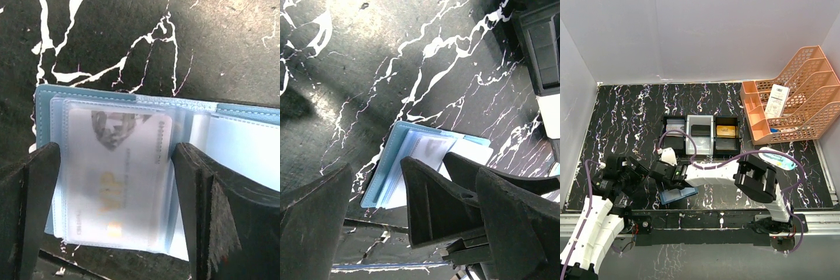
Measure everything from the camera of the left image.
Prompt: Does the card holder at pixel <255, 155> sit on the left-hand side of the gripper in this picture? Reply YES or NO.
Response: NO

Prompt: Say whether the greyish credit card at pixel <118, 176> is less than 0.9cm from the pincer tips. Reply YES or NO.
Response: NO

